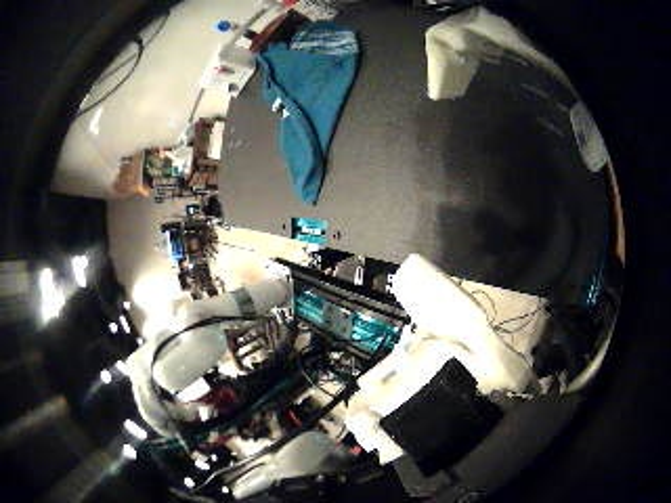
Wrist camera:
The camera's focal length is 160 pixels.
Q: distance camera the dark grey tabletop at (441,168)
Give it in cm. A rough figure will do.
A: Approximately 15 centimetres
